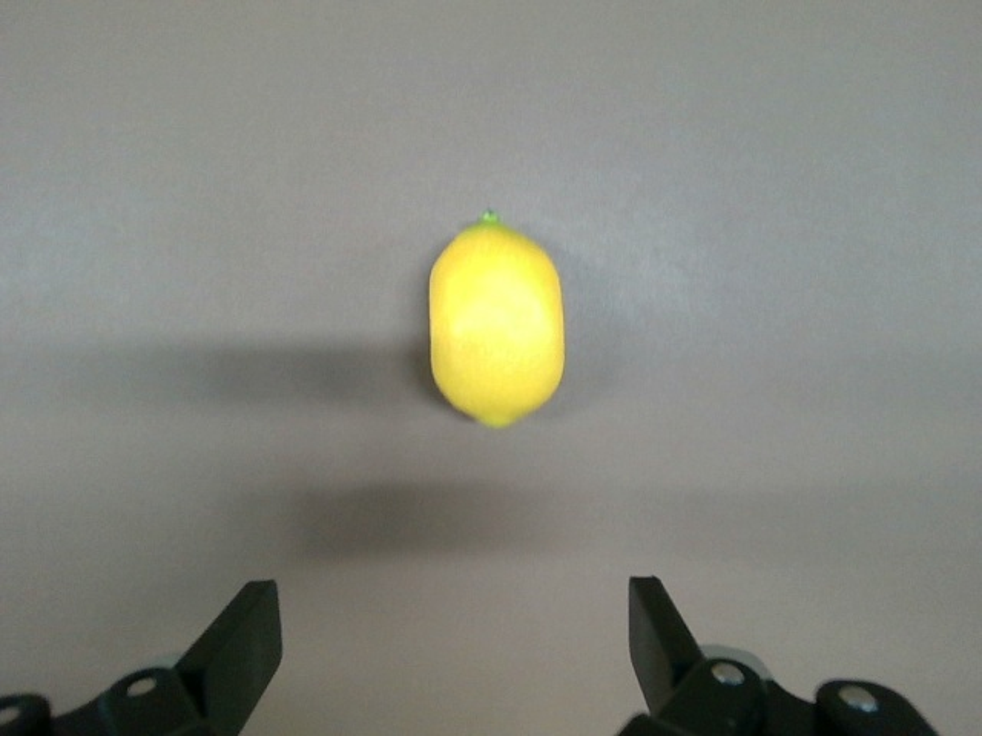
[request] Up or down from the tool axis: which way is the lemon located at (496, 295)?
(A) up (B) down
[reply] A
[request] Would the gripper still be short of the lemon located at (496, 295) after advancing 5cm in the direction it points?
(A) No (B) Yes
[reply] B
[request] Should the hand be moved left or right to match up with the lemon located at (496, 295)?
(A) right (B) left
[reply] A
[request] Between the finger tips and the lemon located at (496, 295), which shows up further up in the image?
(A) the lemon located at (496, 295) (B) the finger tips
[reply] A
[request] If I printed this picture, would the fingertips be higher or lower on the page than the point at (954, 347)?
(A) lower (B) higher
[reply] A
